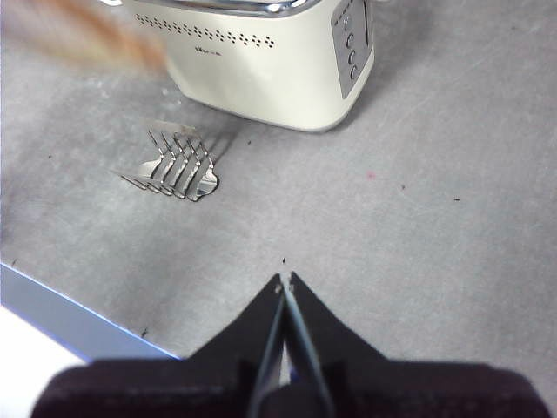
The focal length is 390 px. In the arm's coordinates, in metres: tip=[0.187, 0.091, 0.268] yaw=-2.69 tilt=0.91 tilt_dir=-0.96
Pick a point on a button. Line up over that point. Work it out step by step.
Button: at (346, 21)
Going straight down, the gripper lands at: (340, 390)
Error right in the image ≈ 0.031 m
Error up in the image ≈ 0.298 m
Image right, in the arm's axes = (cos(yaw), sin(yaw)) = (cos(-2.69), sin(-2.69)) = (-0.900, -0.436)
Image up, in the arm's axes = (-sin(yaw), cos(yaw)) = (0.436, -0.900)
Move = error right × image right + error up × image up = 0.031 × (-0.900, -0.436) + 0.298 × (0.436, -0.900) = (0.102, -0.282) m
New position = tip + move = (0.187, 0.091) + (0.102, -0.282) = (0.289, -0.191) m
Distance to move = √(0.102² + (-0.282)²) = 0.300 m
Lined up before the move (within 0.02 m)? 0.300 ≥ 0.02, so no
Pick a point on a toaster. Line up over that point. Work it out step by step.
Toaster: at (289, 63)
Going straight down, the gripper lands at: (340, 390)
Error right in the image ≈ -0.024 m
Error up in the image ≈ 0.266 m
Image right, in the arm's axes = (cos(yaw), sin(yaw)) = (cos(-2.69), sin(-2.69)) = (-0.900, -0.436)
Image up, in the arm's axes = (-sin(yaw), cos(yaw)) = (0.436, -0.900)
Move = error right × image right + error up × image up = -0.024 × (-0.900, -0.436) + 0.266 × (0.436, -0.900) = (0.138, -0.229) m
New position = tip + move = (0.187, 0.091) + (0.138, -0.229) = (0.325, -0.138) m
Distance to move = √(0.138² + (-0.229)²) = 0.267 m
Lined up before the move (within 0.02 m)? 0.267 ≥ 0.02, so no
